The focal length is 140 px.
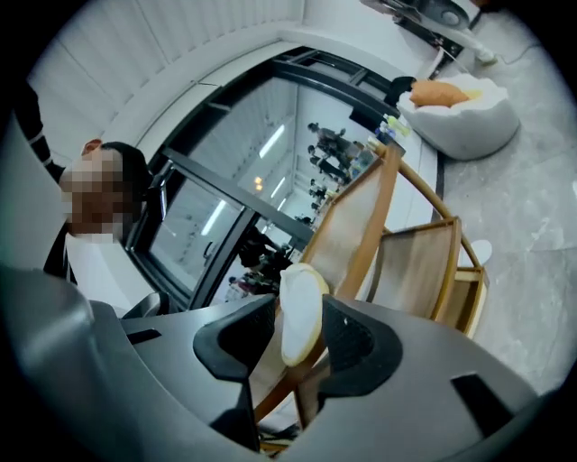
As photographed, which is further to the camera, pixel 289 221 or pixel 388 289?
pixel 289 221

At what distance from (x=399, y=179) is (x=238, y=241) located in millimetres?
1056

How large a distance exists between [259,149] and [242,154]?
0.704m

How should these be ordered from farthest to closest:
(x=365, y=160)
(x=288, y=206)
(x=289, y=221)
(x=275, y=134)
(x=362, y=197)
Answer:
(x=288, y=206), (x=275, y=134), (x=365, y=160), (x=289, y=221), (x=362, y=197)

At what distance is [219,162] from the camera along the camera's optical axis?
2.668 metres

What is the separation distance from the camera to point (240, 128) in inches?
99.83

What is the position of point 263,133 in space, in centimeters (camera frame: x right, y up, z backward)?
(-85.5, 278.7, -341.4)

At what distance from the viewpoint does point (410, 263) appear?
0.979 feet

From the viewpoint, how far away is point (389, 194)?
156 millimetres

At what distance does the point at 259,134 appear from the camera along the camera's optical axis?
3.267 m

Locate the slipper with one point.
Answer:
[302,320]

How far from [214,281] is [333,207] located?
2.593ft

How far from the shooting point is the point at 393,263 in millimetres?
362

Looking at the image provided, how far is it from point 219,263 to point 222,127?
108.75 inches

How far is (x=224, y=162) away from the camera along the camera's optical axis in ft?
9.269

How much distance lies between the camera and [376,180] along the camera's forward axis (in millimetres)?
209

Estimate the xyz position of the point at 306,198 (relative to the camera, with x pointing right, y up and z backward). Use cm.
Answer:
(50.6, 130.6, -535.8)

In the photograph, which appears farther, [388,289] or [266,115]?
[266,115]
